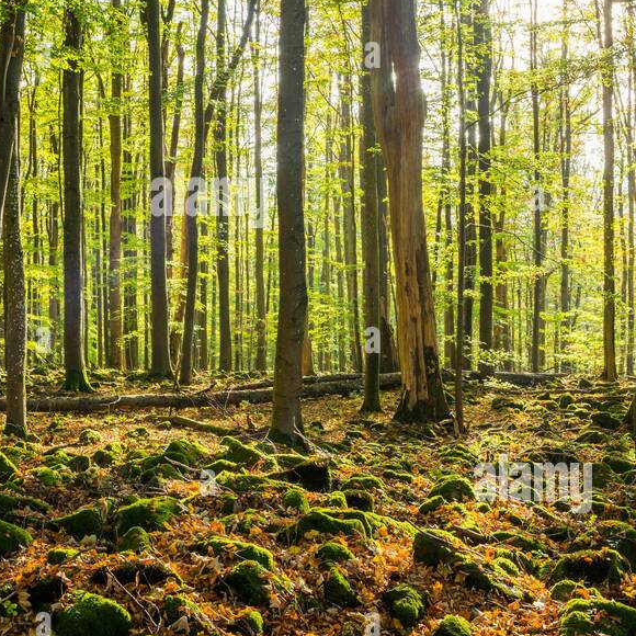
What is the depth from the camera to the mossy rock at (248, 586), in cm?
460.5
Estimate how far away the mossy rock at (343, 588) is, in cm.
474.2
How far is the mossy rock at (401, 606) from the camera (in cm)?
454.3
